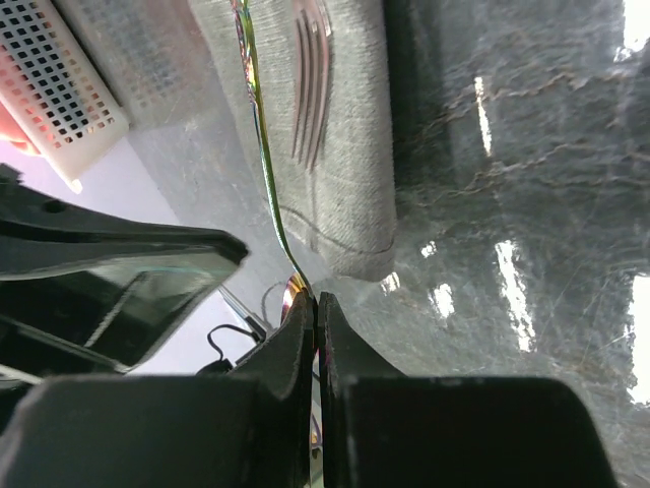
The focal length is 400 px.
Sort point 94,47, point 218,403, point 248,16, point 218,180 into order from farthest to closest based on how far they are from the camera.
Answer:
point 94,47 → point 218,180 → point 248,16 → point 218,403

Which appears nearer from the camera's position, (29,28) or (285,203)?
(285,203)

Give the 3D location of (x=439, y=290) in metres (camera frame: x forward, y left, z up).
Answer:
(0.152, -0.045, -0.017)

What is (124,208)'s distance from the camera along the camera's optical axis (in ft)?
2.50

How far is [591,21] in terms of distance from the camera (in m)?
0.07

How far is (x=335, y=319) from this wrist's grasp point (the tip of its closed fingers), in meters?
0.04

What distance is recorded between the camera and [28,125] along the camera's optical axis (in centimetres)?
43.1

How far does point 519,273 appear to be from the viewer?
0.369 feet

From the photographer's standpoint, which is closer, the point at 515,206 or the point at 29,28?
the point at 515,206

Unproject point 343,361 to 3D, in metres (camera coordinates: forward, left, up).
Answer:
(0.084, -0.004, -0.025)

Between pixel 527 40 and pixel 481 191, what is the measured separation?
0.04 meters

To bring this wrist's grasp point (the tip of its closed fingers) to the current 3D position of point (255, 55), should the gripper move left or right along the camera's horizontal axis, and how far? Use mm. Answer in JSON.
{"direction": "left", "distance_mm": 18}

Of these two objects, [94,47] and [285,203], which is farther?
[94,47]

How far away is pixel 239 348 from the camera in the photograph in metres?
0.98

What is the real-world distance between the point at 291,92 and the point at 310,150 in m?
0.02

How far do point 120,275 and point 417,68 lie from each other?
0.12 meters

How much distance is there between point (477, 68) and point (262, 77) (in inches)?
2.69

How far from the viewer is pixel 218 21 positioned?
0.401ft

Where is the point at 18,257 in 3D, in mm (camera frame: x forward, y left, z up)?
(143, 111, -5)

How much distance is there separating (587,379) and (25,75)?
0.55 metres

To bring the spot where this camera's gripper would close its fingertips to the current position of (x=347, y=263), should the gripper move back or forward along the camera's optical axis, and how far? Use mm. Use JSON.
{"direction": "back", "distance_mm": 27}

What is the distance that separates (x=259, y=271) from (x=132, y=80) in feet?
0.71

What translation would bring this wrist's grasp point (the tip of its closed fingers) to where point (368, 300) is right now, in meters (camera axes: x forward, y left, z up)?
(0.066, -0.026, -0.009)

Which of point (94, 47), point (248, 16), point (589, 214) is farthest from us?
point (94, 47)

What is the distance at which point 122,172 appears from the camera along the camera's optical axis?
29.35 inches

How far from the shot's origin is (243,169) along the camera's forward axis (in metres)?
0.26

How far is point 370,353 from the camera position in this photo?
89 millimetres
